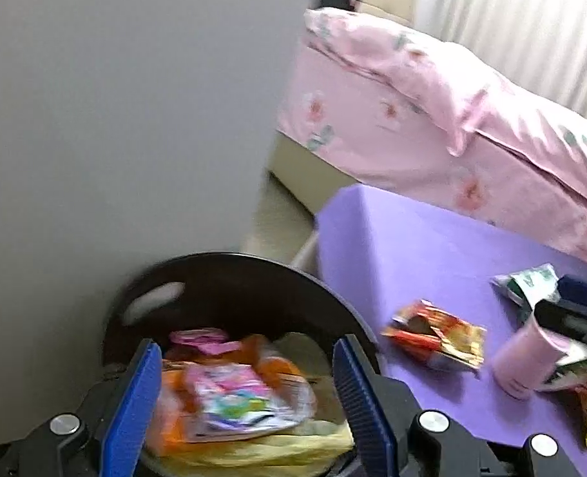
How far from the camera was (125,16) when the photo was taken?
173mm

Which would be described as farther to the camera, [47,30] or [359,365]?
[47,30]

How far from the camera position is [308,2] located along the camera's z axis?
23.2 cm

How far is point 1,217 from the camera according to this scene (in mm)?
196

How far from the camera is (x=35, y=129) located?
180 millimetres

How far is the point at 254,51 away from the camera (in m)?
0.235

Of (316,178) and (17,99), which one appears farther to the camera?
(316,178)

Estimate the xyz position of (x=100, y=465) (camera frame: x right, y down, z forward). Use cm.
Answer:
(-3.8, 4.6, 6.4)

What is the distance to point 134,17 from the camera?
177mm

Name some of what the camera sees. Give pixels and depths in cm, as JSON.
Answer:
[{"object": "pink packet", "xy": [198, 339], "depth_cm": 34.5}, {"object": "black bin", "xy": [242, 285], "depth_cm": 35.5}, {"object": "grey wall", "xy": [4, 66], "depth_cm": 14.8}, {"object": "pink flowered quilt", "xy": [474, 112], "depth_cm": 79.9}, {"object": "pink cup", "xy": [529, 356], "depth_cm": 28.1}, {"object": "colourful printed packet", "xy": [230, 398], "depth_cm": 26.9}]

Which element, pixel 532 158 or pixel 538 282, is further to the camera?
pixel 532 158

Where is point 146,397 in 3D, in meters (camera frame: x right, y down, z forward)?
(-0.038, 0.042, 0.095)

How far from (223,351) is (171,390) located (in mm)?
70

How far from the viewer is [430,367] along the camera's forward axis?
0.298 meters

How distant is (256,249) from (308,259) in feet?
1.956

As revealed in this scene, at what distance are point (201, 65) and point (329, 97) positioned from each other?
1040 millimetres

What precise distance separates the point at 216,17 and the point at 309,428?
292 millimetres

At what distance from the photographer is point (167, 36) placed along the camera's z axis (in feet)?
0.641
